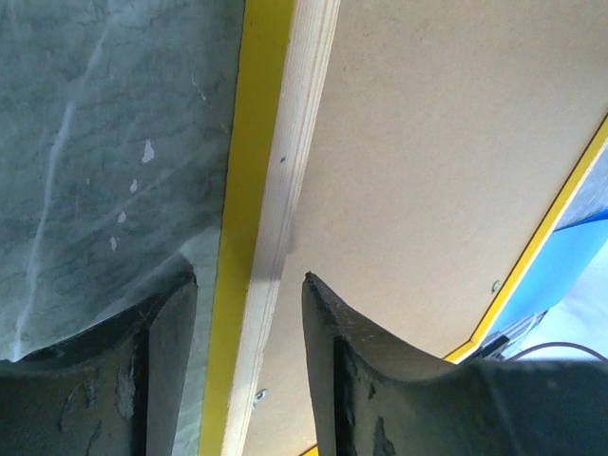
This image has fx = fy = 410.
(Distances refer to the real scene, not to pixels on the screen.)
Input: How far from pixel (403, 160) is pixel (107, 266)?
Output: About 13.0cm.
Input: What's the z-distance of pixel (401, 31) from the camera?
Output: About 14.4cm.
Input: depth from camera for pixel (403, 160)
Output: About 18.7cm.
Input: I want to know how far pixel (107, 266) is from the camera.
Output: About 12.2cm.
Input: What depth does the camera see pixel (301, 145) at?
Output: About 12.7cm.
Input: What's the z-distance of pixel (584, 155) from the camera?
Output: About 34.5cm.
Input: Give me the direct distance from pixel (301, 145) to pixel (304, 75).
Output: About 2.2cm.
